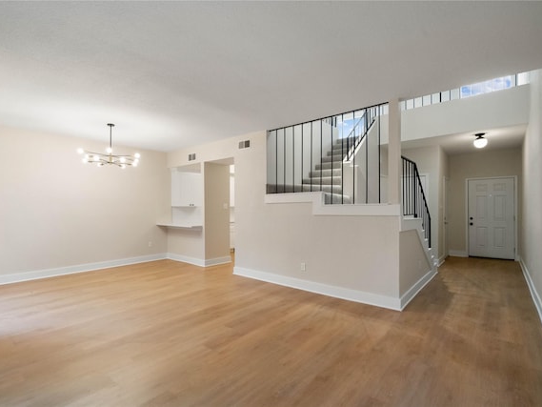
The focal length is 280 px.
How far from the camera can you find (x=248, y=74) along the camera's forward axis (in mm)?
2980

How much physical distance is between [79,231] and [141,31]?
4861mm

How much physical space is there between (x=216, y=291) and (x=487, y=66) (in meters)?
4.34

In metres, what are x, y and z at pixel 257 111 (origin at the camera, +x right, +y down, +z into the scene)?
(-0.20, -1.36, 4.14)

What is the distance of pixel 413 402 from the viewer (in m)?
1.87

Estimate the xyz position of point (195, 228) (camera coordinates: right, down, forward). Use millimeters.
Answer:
(-1706, 559, 6236)

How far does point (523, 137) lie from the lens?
228 inches

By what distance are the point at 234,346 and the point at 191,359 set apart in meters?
0.41

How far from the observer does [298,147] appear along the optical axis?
244 inches

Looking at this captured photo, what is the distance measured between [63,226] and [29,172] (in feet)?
3.78

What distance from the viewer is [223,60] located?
268cm

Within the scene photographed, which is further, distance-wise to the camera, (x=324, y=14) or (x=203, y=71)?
(x=203, y=71)

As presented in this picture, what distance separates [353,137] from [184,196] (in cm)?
441

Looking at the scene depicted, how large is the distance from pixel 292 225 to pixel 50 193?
15.3 ft

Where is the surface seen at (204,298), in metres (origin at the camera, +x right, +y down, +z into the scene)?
(-0.96, 1.36, 3.96)

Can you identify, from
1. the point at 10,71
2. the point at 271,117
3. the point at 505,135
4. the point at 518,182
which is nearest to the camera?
the point at 10,71

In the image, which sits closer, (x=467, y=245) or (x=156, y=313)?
(x=156, y=313)

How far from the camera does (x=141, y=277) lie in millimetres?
5116

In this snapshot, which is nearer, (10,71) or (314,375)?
(314,375)

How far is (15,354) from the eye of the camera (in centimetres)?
242

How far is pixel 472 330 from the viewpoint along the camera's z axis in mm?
3012

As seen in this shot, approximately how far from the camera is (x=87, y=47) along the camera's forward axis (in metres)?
2.42

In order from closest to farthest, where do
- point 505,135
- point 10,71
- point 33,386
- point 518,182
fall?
point 33,386 → point 10,71 → point 505,135 → point 518,182
